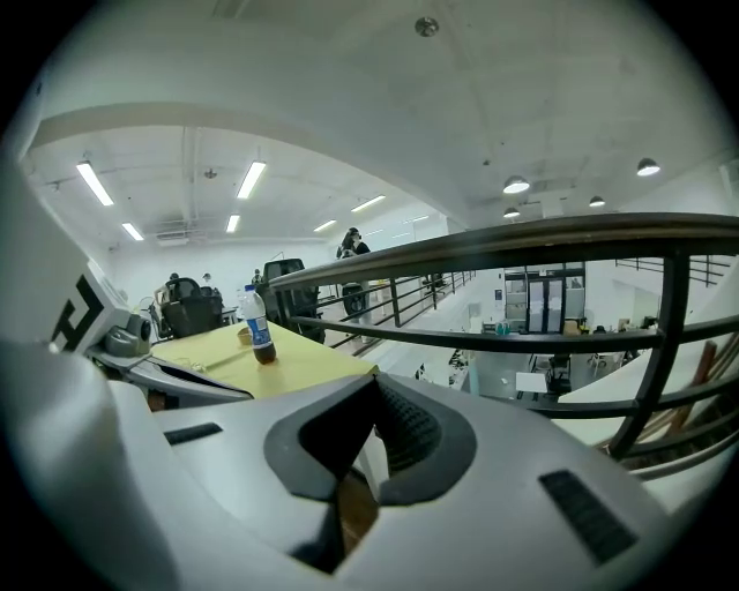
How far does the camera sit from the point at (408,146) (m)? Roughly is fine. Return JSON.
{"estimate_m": 2.0}

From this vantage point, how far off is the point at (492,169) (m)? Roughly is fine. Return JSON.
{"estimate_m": 2.9}

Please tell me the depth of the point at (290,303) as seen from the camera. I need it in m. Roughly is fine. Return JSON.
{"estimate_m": 0.9}

